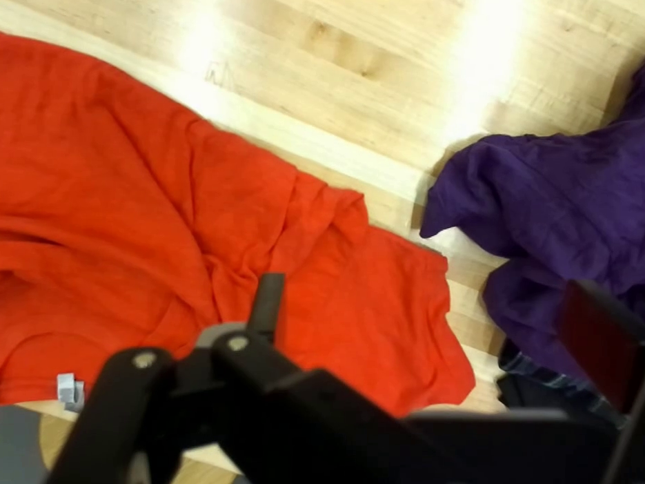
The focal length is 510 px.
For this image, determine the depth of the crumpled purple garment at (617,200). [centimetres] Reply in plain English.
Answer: Seen from the camera, the crumpled purple garment at (617,200) lies at a depth of 35.1 cm.
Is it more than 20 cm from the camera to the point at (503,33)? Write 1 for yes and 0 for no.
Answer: 1
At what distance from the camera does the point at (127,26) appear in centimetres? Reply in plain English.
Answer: The distance between the lens and the point at (127,26) is 40.1 cm.
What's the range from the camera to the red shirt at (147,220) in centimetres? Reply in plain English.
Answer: The range from the camera to the red shirt at (147,220) is 42.9 cm.
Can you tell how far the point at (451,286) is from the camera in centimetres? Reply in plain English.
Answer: Seen from the camera, the point at (451,286) lies at a depth of 46.0 cm.
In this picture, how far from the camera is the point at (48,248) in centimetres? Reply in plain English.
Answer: Looking through the camera, the point at (48,248) is about 42.1 cm away.
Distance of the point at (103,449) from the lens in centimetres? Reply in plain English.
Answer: The depth of the point at (103,449) is 8.2 cm.
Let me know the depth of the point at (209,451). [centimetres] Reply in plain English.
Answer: The camera is separated from the point at (209,451) by 49.3 cm.
